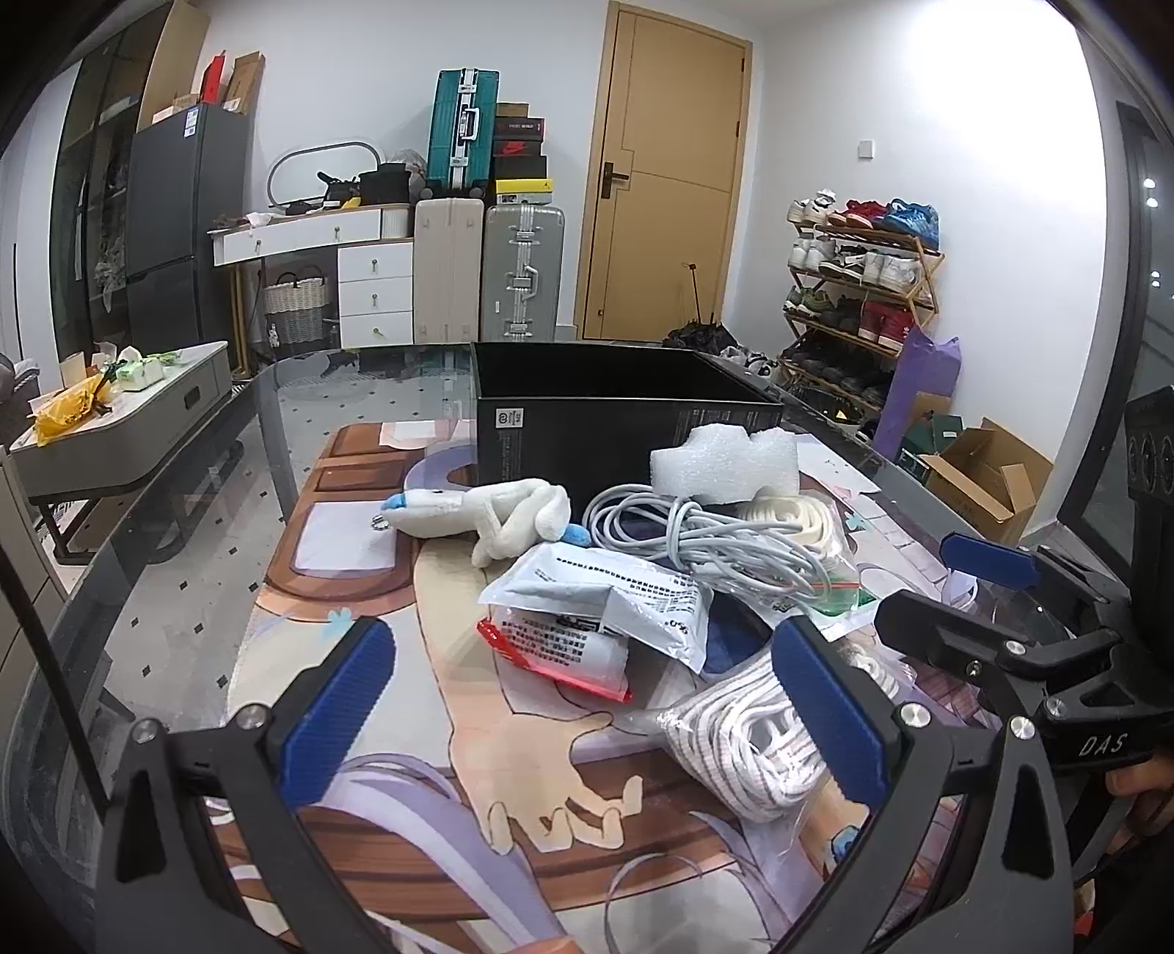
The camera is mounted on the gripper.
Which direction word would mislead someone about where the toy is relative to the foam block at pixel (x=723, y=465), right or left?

right

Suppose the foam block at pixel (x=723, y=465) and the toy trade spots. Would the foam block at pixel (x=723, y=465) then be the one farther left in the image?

yes

